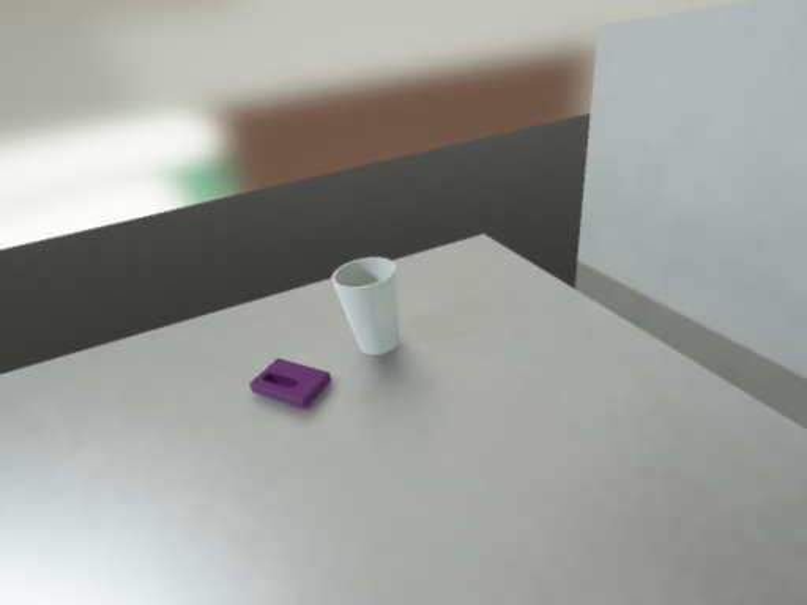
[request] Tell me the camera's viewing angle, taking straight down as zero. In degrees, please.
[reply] about 59°
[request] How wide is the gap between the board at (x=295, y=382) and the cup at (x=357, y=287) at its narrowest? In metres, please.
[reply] about 0.055 m
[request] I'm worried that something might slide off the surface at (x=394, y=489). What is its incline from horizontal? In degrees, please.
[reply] about 0°
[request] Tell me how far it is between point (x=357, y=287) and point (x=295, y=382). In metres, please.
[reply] about 0.131 m
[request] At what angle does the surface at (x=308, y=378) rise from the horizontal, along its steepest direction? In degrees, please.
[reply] about 1°
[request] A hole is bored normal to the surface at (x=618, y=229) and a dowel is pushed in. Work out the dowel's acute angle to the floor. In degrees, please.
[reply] about 0°
